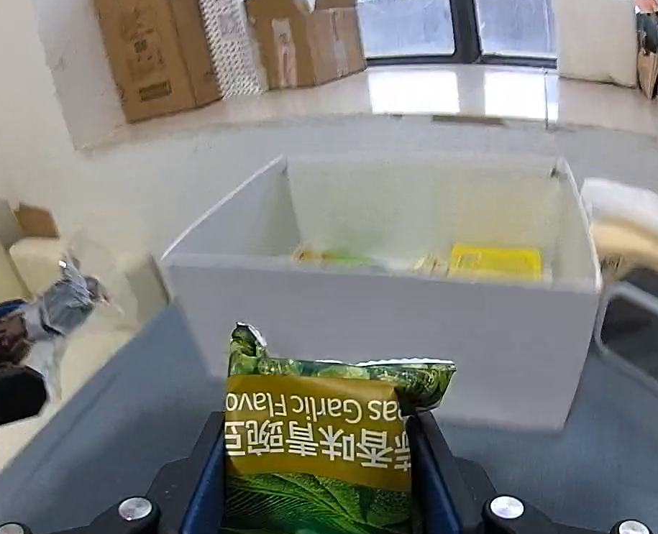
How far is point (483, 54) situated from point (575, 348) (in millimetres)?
920

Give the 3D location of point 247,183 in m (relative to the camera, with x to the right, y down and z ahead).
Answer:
(-0.074, -0.078, 0.399)

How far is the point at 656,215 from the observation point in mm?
281

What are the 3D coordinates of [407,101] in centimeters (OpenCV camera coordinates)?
(10.9, -23.2, 58.1)

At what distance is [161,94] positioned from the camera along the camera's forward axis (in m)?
0.869

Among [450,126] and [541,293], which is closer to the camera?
[541,293]

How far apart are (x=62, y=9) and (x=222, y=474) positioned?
41.23 inches

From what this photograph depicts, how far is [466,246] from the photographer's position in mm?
422

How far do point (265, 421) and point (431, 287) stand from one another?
0.156 metres

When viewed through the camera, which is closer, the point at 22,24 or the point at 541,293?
the point at 541,293

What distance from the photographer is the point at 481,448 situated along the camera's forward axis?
258 mm

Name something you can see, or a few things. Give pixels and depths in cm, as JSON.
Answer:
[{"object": "green pea pack", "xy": [325, 445], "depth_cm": 9.1}, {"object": "grey table", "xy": [648, 495], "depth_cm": 19.5}, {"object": "yellow pack", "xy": [497, 262], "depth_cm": 38.8}, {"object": "white box", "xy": [383, 316], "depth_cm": 25.4}]

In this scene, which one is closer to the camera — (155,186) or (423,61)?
(155,186)

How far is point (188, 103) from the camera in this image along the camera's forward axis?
85.5cm

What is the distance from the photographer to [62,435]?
1.033ft

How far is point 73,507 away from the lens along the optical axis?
0.823 feet

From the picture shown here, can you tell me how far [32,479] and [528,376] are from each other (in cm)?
38.3

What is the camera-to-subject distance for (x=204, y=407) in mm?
329
